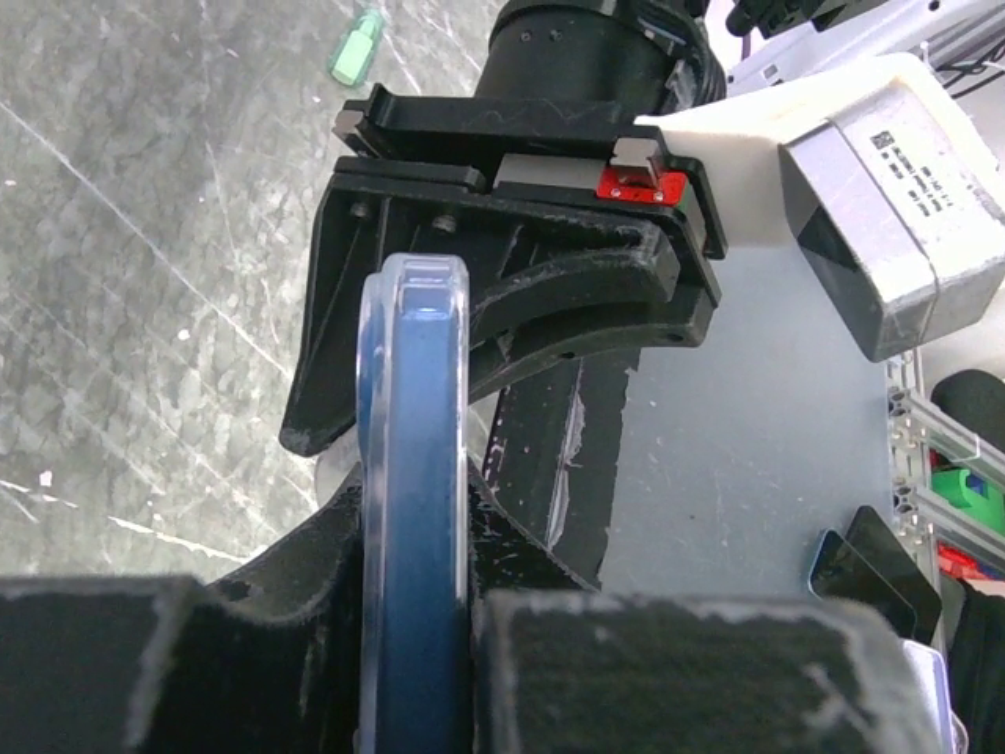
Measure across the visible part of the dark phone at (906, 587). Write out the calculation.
Real span ≈ 14.4 cm
Edge pixels: (856, 512), (935, 629)
Apparent span = √((935 − 856)² + (629 − 512)²) = 141 px
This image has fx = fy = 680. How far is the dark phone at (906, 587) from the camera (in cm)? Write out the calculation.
Depth = focal length × real span ÷ apparent span = 680 × 14.4 ÷ 141 = 69.4 cm
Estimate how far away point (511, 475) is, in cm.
50.5
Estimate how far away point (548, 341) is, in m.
0.19
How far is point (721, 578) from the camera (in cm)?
57.9
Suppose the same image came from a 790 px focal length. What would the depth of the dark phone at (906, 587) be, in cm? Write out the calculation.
Depth = focal length × real span ÷ apparent span = 790 × 14.4 ÷ 141 = 80.7 cm
